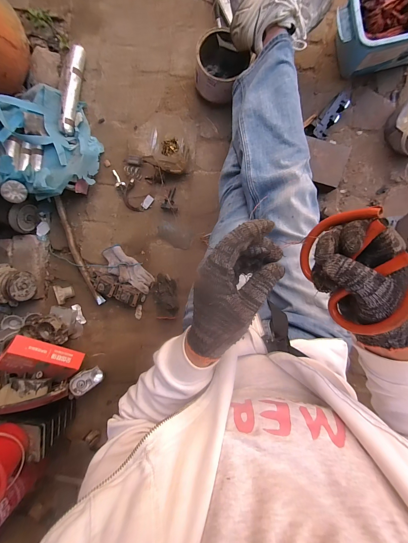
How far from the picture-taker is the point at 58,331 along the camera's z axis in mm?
846

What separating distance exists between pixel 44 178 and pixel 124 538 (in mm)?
855

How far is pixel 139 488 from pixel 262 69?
2.548 feet

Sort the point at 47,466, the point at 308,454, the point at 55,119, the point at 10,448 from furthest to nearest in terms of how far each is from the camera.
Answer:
the point at 47,466 > the point at 55,119 > the point at 10,448 > the point at 308,454

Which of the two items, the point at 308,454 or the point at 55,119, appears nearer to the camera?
the point at 308,454

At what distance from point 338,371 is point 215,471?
342 millimetres

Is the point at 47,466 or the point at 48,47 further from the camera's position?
the point at 47,466

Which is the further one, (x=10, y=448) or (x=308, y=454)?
(x=10, y=448)

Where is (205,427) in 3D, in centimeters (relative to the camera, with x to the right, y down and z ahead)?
(0.2, 15.8, 25.2)

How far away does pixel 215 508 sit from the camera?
0.628ft

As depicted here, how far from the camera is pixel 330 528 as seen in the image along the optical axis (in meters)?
0.179

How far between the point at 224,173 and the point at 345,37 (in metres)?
0.446

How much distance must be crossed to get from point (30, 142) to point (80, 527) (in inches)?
37.34

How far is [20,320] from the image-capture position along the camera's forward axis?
2.953ft

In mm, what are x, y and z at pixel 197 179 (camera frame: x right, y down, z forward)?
(-20, -305, 822)

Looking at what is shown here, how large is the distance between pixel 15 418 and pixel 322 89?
4.471 feet

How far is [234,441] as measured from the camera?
23.4 centimetres

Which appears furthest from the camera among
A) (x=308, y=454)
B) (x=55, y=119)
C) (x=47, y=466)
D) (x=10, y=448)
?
(x=47, y=466)

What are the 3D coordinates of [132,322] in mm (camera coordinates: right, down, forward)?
(-262, 185, 913)

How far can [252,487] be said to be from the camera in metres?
0.206

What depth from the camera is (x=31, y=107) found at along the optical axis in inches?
30.57

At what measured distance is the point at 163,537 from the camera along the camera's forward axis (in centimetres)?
17.6

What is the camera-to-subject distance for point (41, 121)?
31.02 inches
